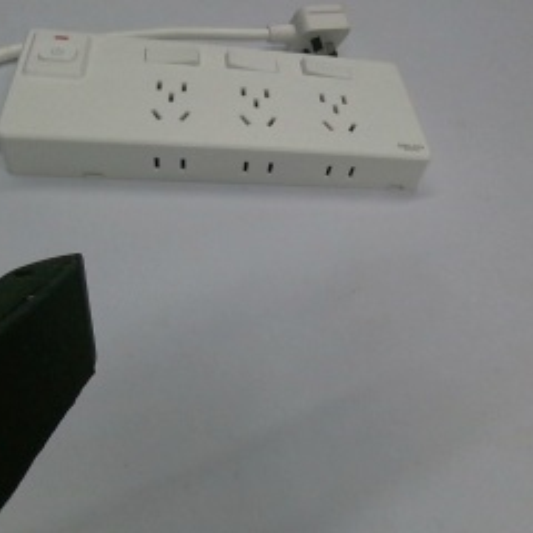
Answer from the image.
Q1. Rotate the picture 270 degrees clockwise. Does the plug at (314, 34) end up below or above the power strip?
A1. above

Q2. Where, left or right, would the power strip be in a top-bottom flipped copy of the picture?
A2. left

